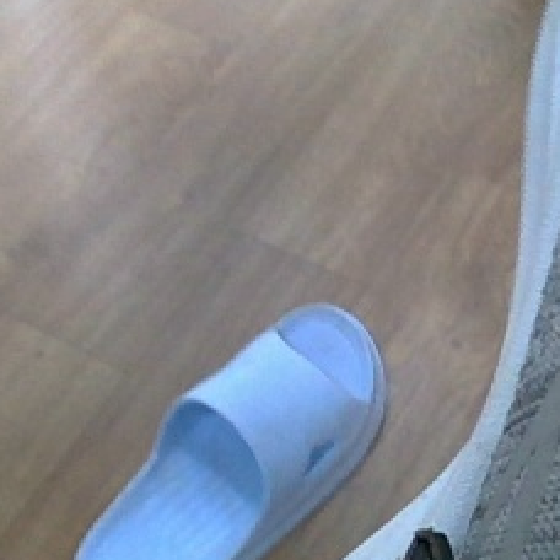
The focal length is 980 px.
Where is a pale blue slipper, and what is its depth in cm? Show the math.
Pixel: (232, 470)
Opposite edges: (169, 413), (284, 537)
Size in pixels = √((284 − 169)² + (537 − 413)²) = 169 px
True size ≈ 10.0 cm
Depth = focal length × true size ÷ size in pixels = 980 × 10.0 ÷ 169 = 58.0 cm
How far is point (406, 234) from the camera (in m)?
0.69
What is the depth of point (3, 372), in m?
0.65
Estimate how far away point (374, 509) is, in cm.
58.5
